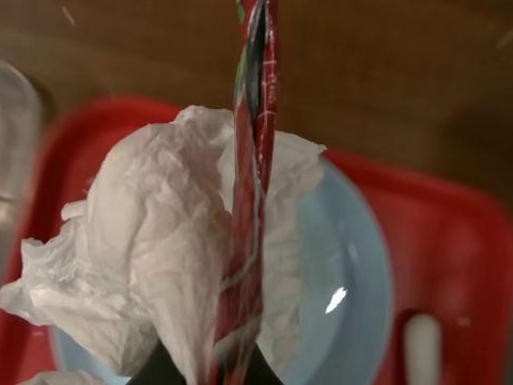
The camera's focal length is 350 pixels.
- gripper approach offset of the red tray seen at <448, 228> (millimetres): 104
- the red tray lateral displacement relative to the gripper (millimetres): 142 to the right
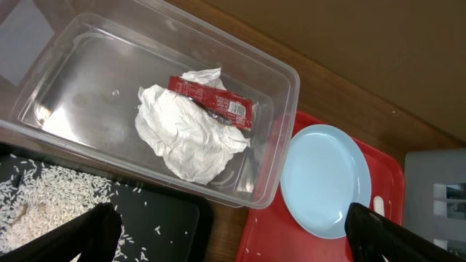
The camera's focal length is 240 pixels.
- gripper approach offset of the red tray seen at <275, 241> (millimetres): 174
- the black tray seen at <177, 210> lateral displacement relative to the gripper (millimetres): 75 to the left
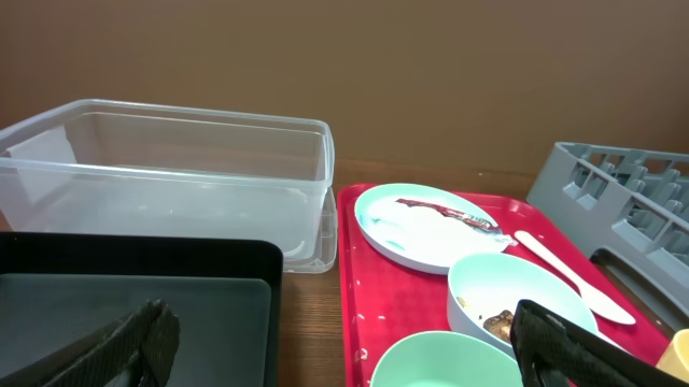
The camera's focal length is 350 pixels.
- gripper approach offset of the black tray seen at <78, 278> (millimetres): 174
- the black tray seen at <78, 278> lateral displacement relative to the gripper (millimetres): 239 to the left
